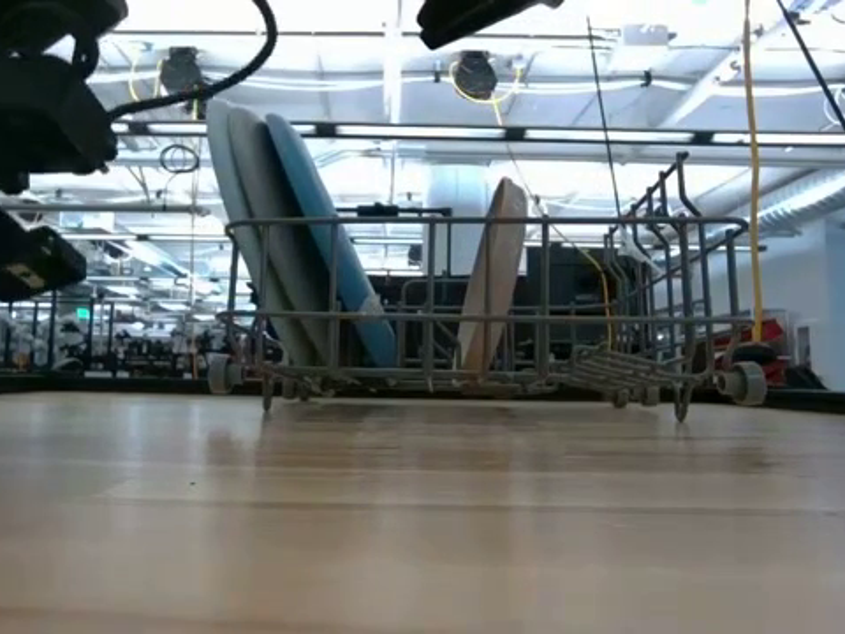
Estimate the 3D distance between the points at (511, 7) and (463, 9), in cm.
5.2
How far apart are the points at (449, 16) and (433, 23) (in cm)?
0.8
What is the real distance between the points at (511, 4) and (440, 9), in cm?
5.6
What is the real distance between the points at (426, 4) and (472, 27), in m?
0.04
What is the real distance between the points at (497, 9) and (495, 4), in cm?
0.3
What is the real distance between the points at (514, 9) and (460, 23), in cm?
3.3
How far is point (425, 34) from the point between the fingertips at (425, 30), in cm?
1.6
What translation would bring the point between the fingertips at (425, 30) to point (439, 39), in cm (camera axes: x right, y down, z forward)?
0.9, -0.2, 1.4
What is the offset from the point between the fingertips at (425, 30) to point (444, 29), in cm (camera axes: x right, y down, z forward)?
1.2, -0.7, 1.2
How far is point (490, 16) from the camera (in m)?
0.31
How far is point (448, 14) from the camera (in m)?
0.28
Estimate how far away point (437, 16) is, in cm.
28.0
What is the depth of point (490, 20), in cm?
31.5
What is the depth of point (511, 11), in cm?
31.7
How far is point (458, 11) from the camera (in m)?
0.28
